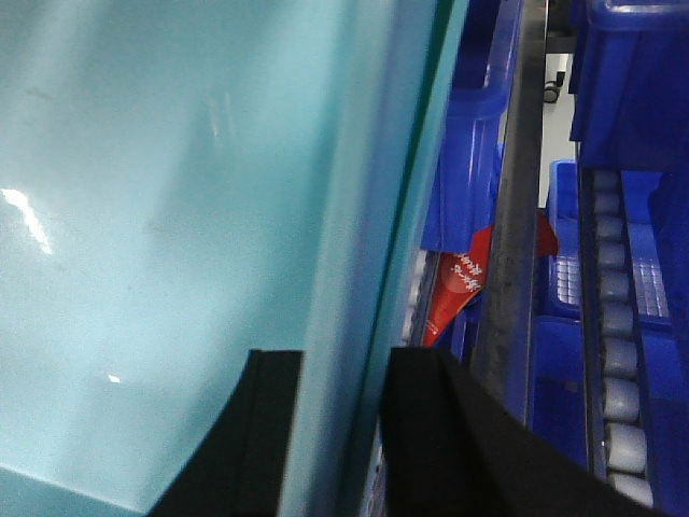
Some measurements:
**Work out how far the point at (65, 73) is from the camera's viewpoint.**
223 mm

**depth from camera for the point at (173, 380)**
193 mm

**What depth would a depth sensor at the camera report for the point at (606, 27)?**
412 mm

**If I'm looking through this camera, how far away is the point at (391, 326)?**
105 mm

